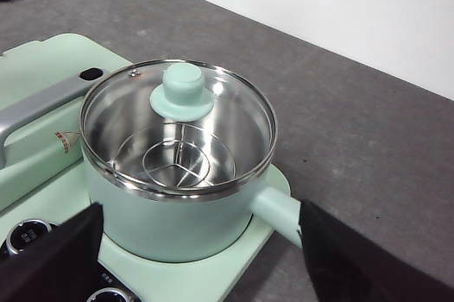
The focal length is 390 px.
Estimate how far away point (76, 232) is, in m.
0.099
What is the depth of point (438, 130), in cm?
56.5
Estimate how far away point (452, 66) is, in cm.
60.8
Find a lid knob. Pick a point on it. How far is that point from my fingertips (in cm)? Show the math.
Where the fingertips would meet: pixel (204, 214), depth ~ 12.3 cm
Lid knob: pixel (181, 98), depth ~ 28.2 cm
Forward = object depth - fingertip depth = 28.2 - 12.3 = 15.9 cm
Right of the fingertips ~ -1.5 cm
Down from the fingertips ~ -4.6 cm
Straight-line distance = sqrt(forward**2 + right**2 + down**2) = sqrt(15.9**2 + (-1.5)**2 + (-4.6)**2) = 16.6 cm
